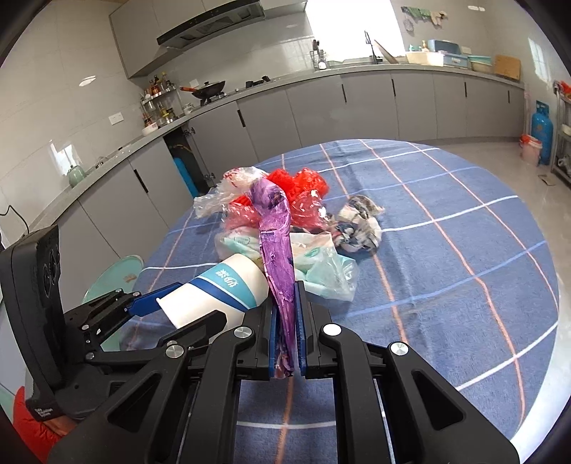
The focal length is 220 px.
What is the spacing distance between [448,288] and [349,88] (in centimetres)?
170.7

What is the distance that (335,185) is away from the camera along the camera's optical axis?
0.336 m

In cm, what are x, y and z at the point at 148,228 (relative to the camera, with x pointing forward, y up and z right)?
(101.3, 3.0, -70.7)

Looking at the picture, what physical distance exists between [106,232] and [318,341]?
101.2 cm

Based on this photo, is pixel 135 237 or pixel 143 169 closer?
pixel 135 237

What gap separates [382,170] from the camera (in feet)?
1.092

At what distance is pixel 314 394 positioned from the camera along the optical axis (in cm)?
12.5

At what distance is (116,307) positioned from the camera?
13.5 cm

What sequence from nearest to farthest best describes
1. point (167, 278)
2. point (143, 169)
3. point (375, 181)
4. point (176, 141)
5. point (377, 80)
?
point (167, 278) → point (375, 181) → point (143, 169) → point (377, 80) → point (176, 141)

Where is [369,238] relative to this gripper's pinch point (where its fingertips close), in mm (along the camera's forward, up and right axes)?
(76, 33, 85)

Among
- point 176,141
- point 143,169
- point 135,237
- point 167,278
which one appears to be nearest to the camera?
point 167,278

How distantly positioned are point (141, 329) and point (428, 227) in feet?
1.152

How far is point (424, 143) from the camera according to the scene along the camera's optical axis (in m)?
1.580

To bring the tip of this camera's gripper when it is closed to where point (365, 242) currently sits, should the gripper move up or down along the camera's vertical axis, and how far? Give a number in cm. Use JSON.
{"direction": "up", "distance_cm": 2.9}

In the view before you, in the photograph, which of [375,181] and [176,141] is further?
[176,141]

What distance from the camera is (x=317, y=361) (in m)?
0.066

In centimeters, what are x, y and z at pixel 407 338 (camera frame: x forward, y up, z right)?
(13.6, -7.9, 9.5)

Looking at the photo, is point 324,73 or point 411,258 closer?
point 411,258

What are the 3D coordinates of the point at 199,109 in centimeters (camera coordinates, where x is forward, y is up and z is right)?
(146.2, 99.1, -65.8)

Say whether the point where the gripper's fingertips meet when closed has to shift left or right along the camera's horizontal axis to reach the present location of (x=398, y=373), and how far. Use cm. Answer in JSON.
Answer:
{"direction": "right", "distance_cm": 3.6}

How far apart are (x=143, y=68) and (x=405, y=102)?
95.25 inches

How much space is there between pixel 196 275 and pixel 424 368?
10.27 inches

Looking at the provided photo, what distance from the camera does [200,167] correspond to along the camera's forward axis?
1.800m

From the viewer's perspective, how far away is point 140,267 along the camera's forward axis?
38.1 centimetres

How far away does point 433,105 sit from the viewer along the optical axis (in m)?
1.330

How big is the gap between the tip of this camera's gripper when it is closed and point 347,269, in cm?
7.7

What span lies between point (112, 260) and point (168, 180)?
2.194 ft
